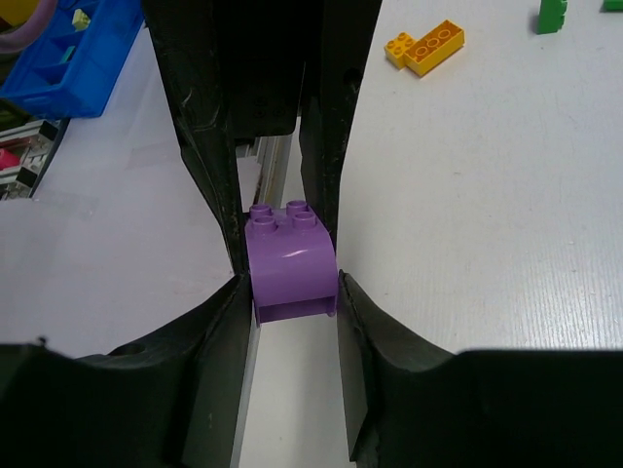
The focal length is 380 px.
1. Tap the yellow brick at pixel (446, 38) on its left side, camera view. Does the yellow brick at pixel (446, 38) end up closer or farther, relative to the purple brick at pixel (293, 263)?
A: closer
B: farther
B
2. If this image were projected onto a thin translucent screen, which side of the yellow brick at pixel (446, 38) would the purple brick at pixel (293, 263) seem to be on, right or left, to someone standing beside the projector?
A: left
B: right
A
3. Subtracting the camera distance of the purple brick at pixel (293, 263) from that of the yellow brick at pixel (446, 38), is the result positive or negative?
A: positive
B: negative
A
